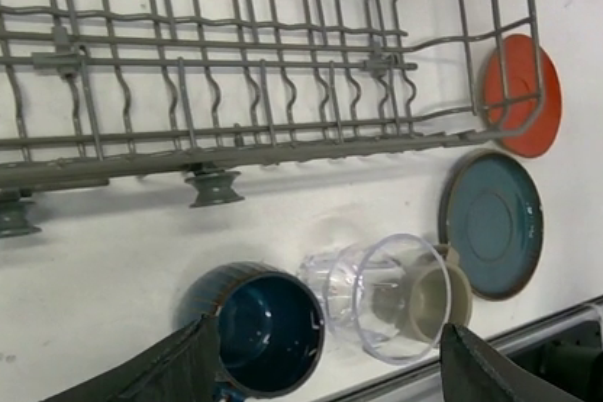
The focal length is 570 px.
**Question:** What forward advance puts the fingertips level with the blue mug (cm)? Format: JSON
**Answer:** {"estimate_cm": 14.0}

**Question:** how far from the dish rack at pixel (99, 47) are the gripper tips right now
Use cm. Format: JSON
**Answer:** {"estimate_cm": 27.3}

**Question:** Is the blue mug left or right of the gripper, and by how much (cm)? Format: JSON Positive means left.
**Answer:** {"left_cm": 5.1}

